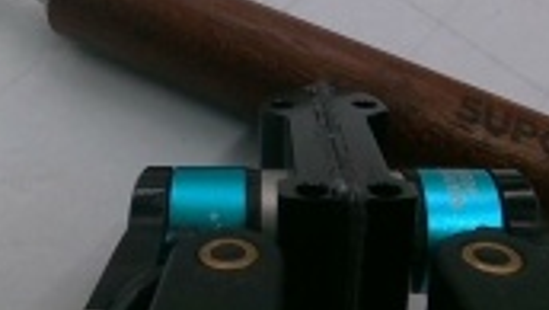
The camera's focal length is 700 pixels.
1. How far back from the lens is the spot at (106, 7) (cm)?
11.6cm
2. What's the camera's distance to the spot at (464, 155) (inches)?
3.9in
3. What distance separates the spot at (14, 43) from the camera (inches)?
4.8in
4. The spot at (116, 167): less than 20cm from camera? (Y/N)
Y
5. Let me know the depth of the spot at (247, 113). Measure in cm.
11.9cm
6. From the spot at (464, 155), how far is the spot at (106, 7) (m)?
0.063m
